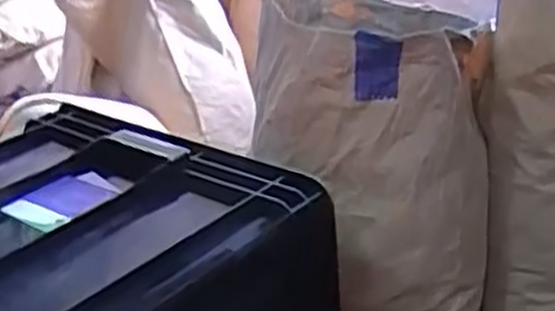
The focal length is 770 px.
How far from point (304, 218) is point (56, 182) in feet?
0.85

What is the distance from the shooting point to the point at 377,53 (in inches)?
33.67

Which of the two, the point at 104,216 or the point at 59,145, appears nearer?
the point at 104,216

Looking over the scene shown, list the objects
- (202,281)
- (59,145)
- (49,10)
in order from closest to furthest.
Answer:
1. (202,281)
2. (59,145)
3. (49,10)

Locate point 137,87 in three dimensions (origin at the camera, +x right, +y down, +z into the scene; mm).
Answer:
(-368, -180, 2093)

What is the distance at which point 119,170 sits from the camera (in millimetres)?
793

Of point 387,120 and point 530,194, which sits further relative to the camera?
point 530,194

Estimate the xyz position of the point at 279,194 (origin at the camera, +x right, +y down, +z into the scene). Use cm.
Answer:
(0.2, 3.5, 68.7)

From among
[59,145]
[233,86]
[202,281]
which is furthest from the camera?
[233,86]

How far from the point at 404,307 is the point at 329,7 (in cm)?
46.1

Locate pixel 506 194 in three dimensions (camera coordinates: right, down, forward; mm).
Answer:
(315, 54, 1037)

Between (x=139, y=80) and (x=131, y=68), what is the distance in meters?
0.07

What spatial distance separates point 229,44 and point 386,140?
4.086ft

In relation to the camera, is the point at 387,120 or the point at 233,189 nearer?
the point at 233,189

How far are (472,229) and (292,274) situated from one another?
0.41 m

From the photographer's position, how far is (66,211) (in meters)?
0.74

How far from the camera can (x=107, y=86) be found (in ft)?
7.25

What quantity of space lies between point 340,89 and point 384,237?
20.1 centimetres

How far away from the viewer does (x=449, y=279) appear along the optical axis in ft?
3.29

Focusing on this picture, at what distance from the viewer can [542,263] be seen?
1.07 meters

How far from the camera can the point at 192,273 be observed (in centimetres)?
64.0

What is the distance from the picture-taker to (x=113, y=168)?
2.615 ft

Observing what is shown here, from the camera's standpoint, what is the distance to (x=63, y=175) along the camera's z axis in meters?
0.79
